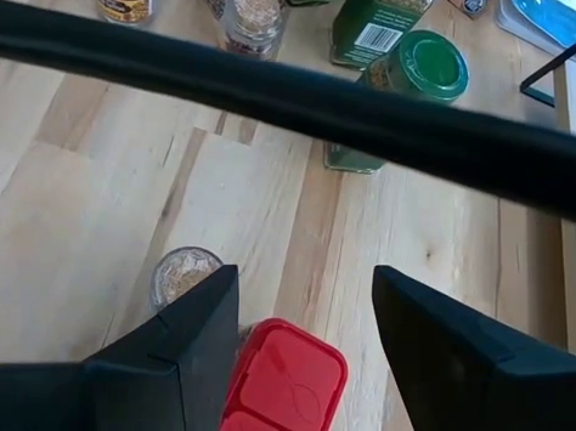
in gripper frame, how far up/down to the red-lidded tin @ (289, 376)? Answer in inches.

down 2.6 inches

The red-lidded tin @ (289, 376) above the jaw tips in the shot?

no

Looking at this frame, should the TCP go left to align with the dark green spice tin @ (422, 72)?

no

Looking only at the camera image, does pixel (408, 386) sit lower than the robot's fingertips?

yes

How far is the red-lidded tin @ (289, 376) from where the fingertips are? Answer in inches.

3.0 inches

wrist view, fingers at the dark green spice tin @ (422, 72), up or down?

up

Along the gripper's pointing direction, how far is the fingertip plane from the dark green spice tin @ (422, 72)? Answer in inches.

4.9 inches

